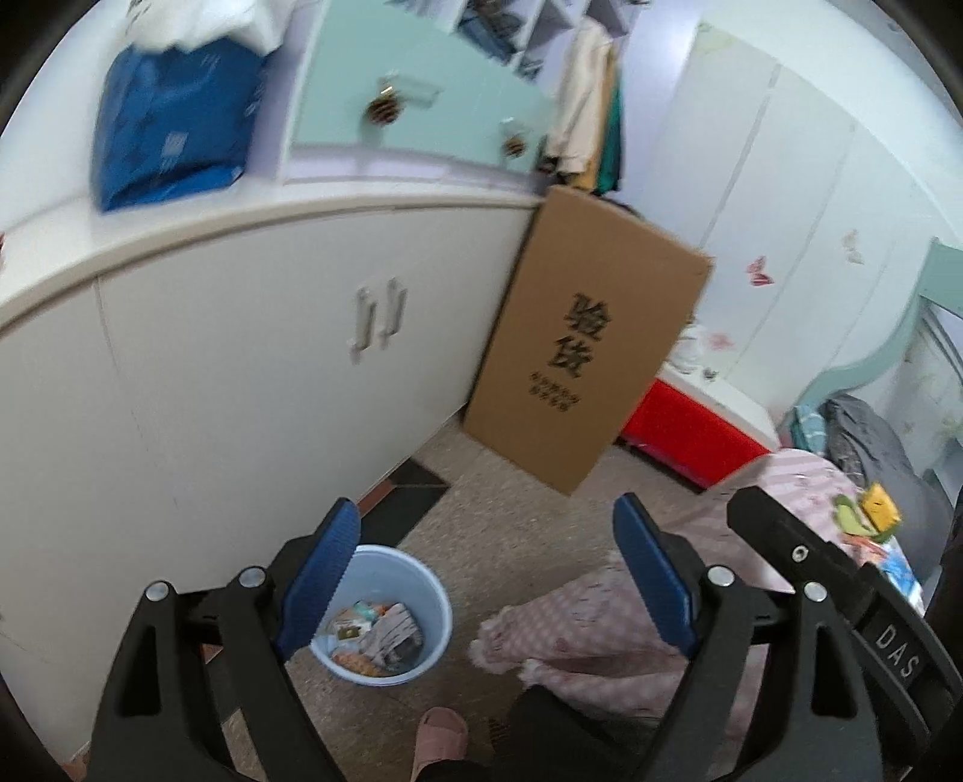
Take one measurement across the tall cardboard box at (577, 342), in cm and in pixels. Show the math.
Physical size ≈ 44.1 cm
Edge pixels: (505, 302), (650, 383)
Size in the image = √((650 − 505)² + (383 − 302)²) = 166 px
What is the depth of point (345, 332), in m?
0.507
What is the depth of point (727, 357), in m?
1.362
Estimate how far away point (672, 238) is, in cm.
74.6
